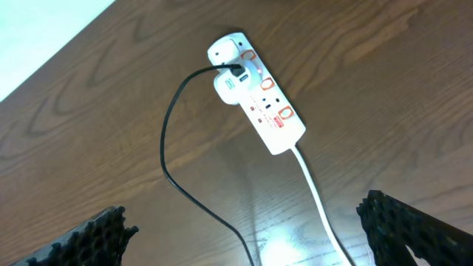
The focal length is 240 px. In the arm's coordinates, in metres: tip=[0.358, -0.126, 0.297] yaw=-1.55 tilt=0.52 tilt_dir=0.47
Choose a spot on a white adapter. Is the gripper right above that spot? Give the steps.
White adapter: pixel (247, 87)
Where the gripper would land: (281, 159)
Gap right in the picture ≈ -0.046 m
Gap up in the picture ≈ 0.109 m
Picture right, in the arm's axes = (cos(yaw), sin(yaw)) = (cos(-1.55), sin(-1.55)) = (0.021, -1.000)
Picture up, in the arm's axes = (-sin(yaw), cos(yaw)) = (1.000, 0.021)
Move = gap right * picture right + gap up * picture up = -0.046 * (0.021, -1.000) + 0.109 * (1.000, 0.021) = (0.108, 0.048) m
Target = tip + move = (0.358, -0.126) + (0.108, 0.048) = (0.466, -0.078) m
Length of the move = sqrt(0.108^2 + 0.048^2) = 0.118 m
Lined up (within 0.02 m)? 0.118 >= 0.02, so no
